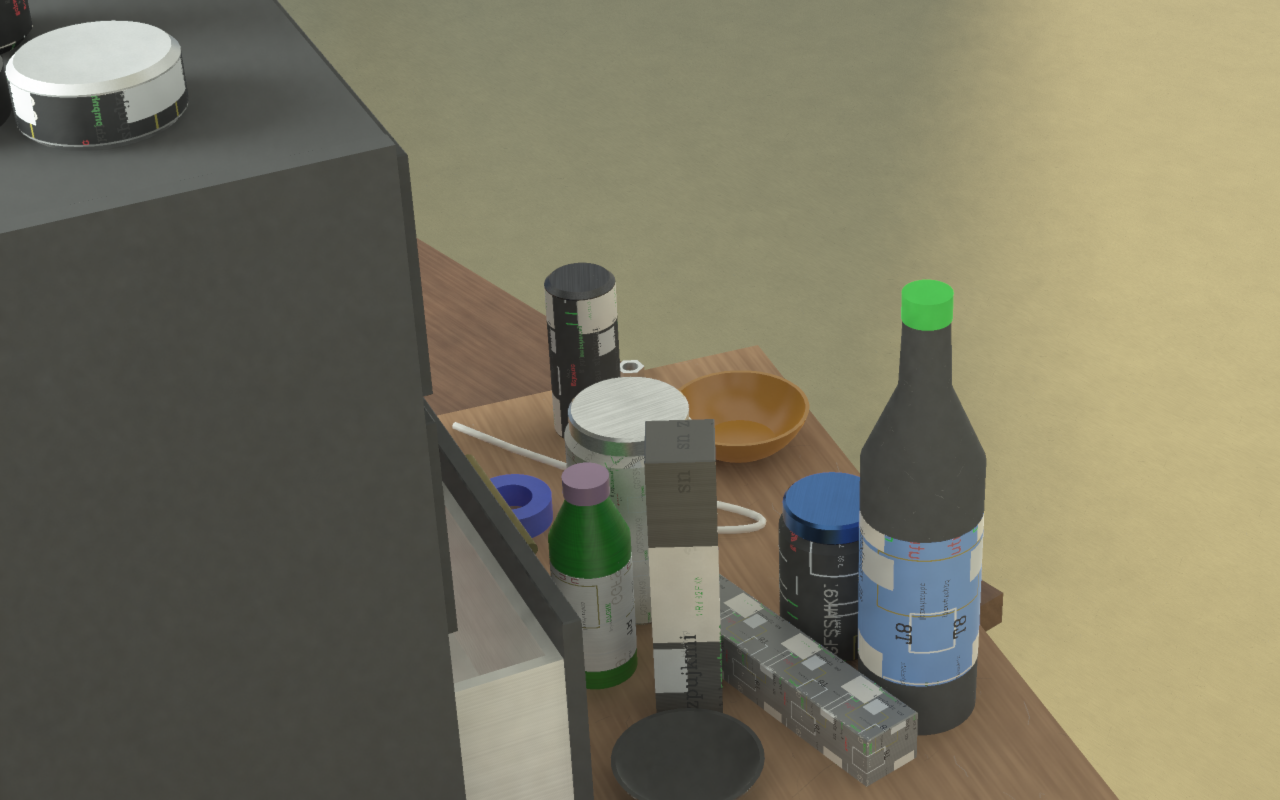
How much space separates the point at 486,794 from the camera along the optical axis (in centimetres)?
136.9

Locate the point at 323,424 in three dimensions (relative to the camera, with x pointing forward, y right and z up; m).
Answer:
(1.172, -0.160, -0.012)

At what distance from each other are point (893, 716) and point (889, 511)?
0.444 feet

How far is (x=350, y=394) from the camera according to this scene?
3.839ft

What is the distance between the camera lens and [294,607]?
1.219m

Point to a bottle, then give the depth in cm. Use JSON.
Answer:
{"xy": [922, 527], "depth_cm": 138.2}

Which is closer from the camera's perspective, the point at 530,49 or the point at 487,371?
the point at 487,371

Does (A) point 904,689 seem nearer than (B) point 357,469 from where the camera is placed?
No

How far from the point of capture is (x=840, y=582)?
148.9 cm

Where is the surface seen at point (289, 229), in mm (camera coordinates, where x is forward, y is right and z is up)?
(1111, -168, 82)

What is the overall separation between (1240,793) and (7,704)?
1.643 meters

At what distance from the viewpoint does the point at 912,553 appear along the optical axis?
139.3 centimetres

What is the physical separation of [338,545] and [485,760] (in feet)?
0.684

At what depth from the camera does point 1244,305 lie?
3348 mm

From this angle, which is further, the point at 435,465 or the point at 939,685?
the point at 939,685

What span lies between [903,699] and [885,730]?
0.043 meters

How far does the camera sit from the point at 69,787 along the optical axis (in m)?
1.215

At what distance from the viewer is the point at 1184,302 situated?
11.031ft
